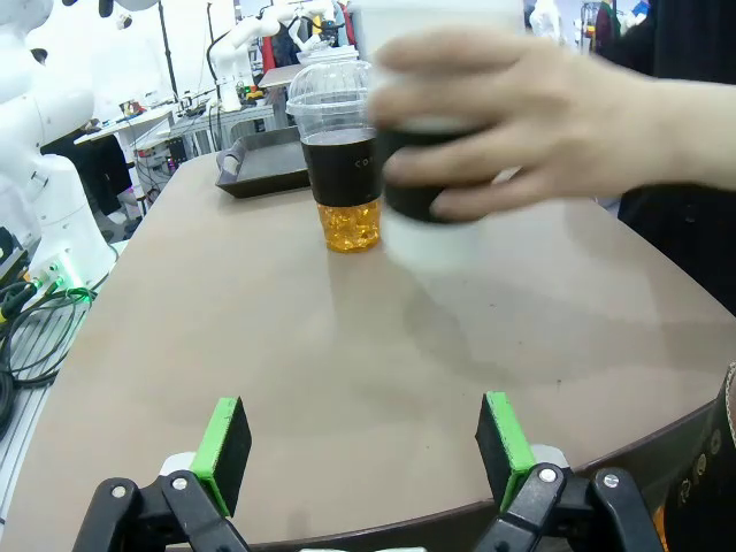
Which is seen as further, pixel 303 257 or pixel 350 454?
pixel 303 257

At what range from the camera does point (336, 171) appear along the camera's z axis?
34.8 centimetres

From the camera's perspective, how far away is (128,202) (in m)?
2.444

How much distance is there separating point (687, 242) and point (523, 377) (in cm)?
27.1

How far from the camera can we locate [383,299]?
13.39 inches

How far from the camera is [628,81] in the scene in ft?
0.528

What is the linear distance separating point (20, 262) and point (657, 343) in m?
1.120

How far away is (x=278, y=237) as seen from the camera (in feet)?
1.471

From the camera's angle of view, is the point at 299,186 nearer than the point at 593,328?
No

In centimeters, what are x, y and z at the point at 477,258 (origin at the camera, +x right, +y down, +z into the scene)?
(10.1, -2.6, 38.0)

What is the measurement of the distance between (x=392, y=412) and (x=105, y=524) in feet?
0.630

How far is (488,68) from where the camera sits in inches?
6.15

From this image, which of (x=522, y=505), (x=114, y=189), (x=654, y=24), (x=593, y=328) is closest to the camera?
(x=522, y=505)

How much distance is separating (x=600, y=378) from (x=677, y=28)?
39.8cm

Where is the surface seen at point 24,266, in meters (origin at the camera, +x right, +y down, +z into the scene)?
(-0.786, -0.045, 0.714)

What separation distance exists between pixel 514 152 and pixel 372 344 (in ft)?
0.569

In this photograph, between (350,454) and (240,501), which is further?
(350,454)

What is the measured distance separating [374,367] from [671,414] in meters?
0.204

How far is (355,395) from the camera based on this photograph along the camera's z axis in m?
0.258

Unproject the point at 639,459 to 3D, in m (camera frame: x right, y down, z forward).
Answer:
(0.138, 0.089, 0.168)

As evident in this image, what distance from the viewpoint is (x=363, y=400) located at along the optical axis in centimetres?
25.4

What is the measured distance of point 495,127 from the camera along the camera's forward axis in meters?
0.171

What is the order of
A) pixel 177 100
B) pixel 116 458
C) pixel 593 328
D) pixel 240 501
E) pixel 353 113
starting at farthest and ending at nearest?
1. pixel 177 100
2. pixel 353 113
3. pixel 593 328
4. pixel 116 458
5. pixel 240 501
